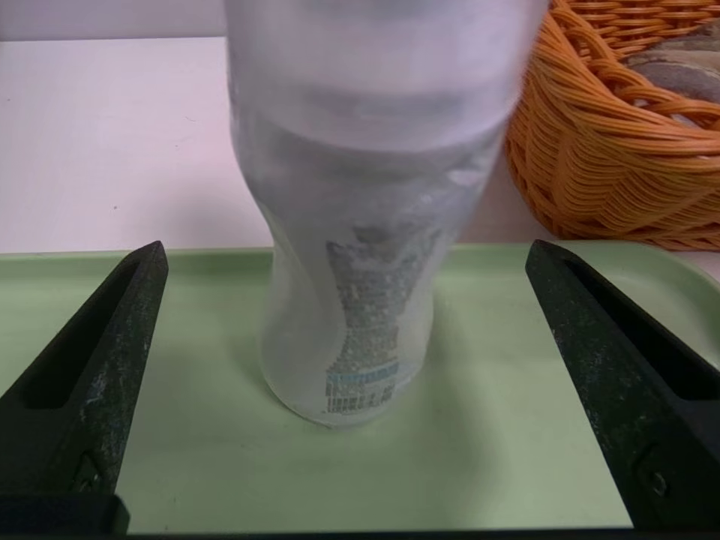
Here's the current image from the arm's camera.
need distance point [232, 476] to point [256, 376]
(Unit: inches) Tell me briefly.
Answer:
roughly 1.3 inches
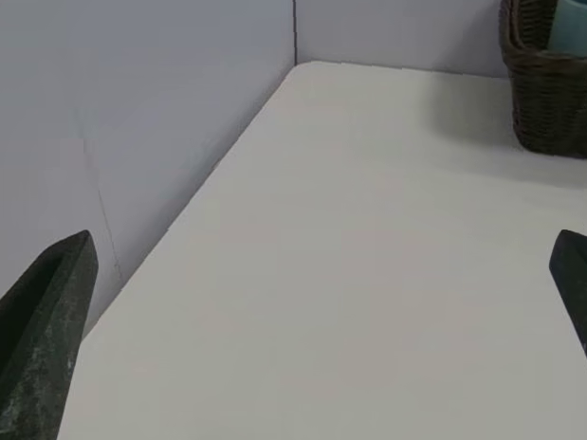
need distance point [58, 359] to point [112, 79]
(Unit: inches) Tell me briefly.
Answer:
roughly 12.9 inches
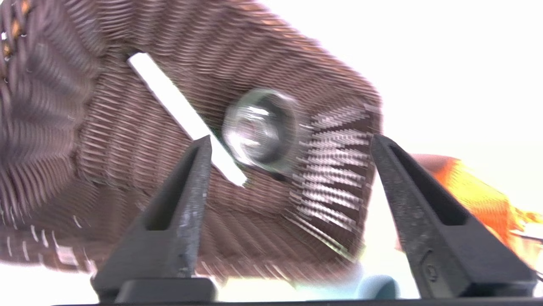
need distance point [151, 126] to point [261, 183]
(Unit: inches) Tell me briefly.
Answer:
roughly 5.5 inches
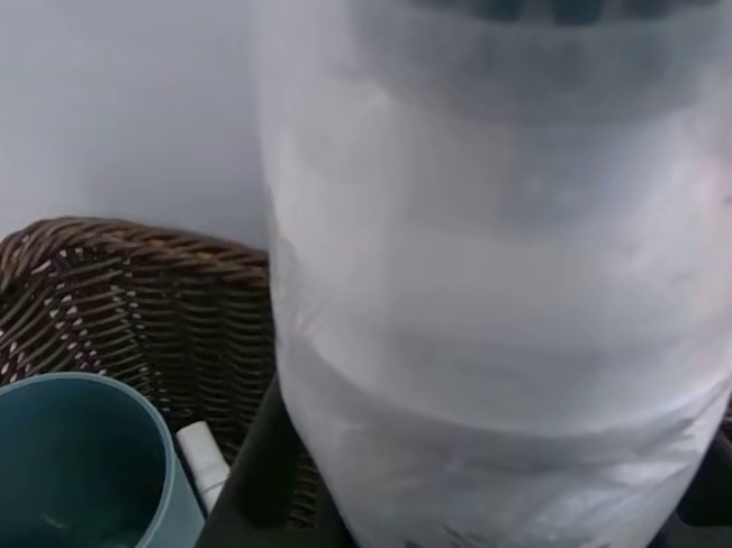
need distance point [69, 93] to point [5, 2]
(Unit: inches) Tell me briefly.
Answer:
roughly 1.4 inches
